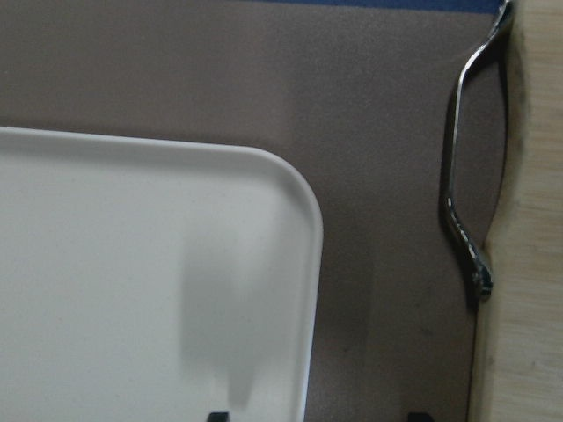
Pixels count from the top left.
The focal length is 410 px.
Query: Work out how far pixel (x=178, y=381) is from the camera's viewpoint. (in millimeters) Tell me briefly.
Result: Pixel (x=178, y=381) is at a depth of 170 mm.
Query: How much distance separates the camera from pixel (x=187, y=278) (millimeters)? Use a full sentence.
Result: From where the picture was taken, pixel (x=187, y=278) is about 173 mm away.
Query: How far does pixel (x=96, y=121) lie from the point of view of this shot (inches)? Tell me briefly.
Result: The distance from the camera to pixel (x=96, y=121) is 7.3 in.
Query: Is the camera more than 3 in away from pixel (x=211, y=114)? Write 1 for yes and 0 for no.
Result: 1
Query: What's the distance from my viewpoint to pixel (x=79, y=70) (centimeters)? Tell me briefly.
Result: Pixel (x=79, y=70) sits 18.8 cm from the camera.
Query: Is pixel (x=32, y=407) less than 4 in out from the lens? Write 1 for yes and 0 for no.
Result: 0
